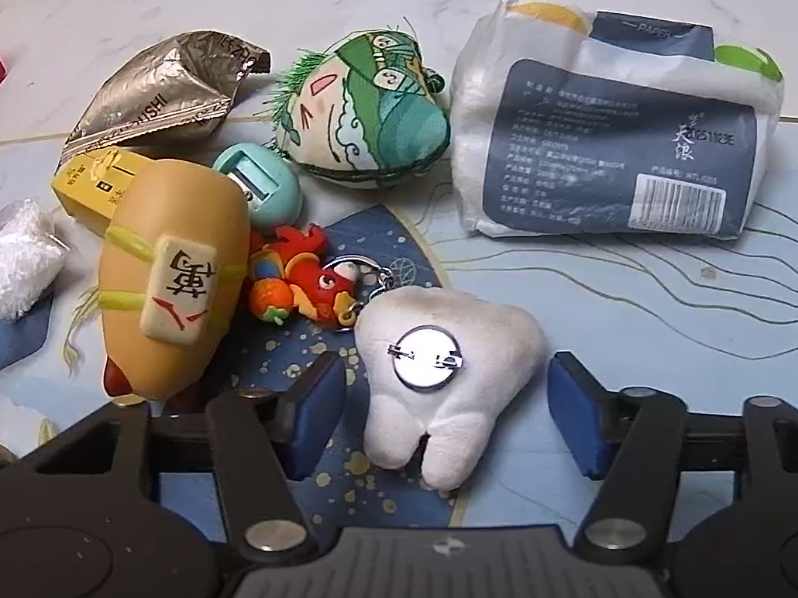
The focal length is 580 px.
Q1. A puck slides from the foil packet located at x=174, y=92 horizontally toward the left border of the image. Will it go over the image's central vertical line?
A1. no

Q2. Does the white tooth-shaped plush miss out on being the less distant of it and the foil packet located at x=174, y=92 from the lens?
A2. no

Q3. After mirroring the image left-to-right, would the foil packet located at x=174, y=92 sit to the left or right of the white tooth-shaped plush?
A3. right

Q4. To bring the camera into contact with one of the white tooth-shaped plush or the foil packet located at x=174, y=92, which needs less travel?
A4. the white tooth-shaped plush

